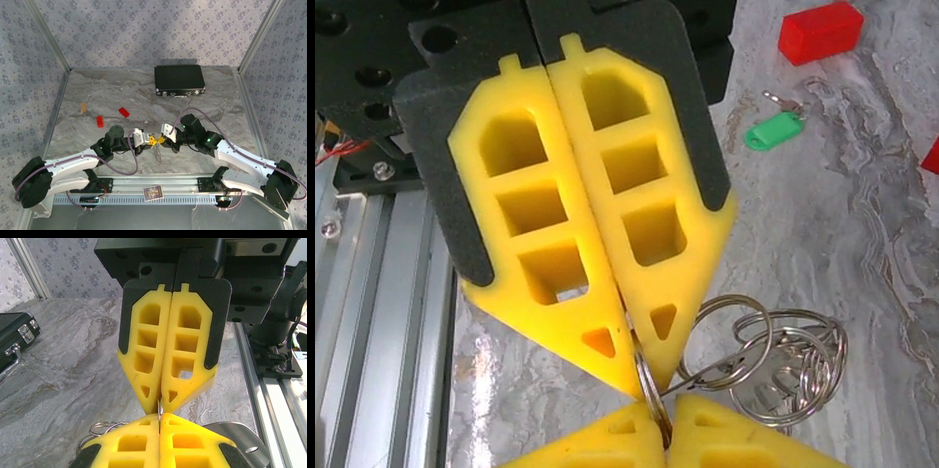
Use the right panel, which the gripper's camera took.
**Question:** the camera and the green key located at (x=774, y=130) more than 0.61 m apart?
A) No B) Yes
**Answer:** A

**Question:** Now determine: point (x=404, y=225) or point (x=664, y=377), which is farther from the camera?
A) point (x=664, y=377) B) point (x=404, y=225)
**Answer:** B

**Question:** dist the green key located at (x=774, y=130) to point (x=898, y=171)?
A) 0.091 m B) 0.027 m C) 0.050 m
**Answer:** A

